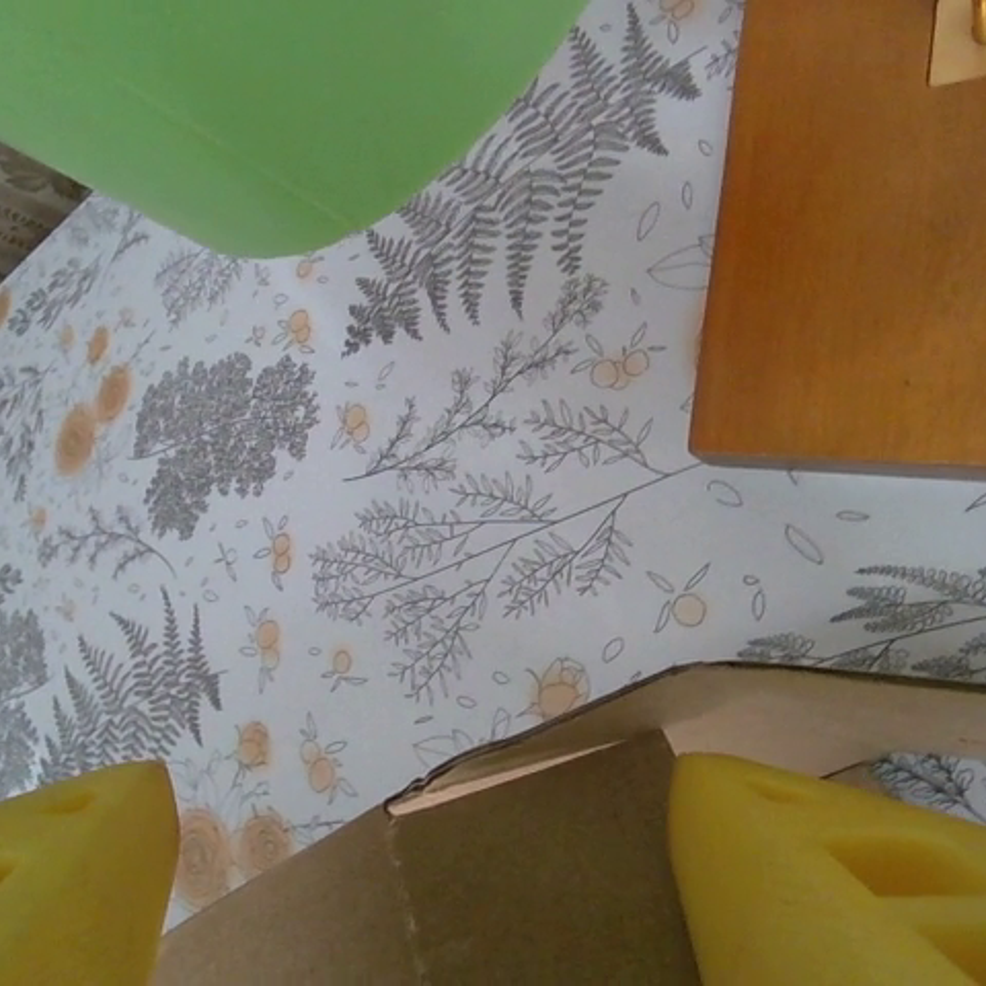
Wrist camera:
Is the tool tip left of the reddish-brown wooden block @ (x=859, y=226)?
yes
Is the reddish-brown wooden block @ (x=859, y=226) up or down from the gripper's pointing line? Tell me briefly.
Go up.
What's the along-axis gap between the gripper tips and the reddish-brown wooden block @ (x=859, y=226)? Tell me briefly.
Roughly 13.5 cm ahead of the tips.
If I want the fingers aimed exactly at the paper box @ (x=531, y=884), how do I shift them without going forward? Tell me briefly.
Roughly 1.4 cm to the right and 1.8 cm down.
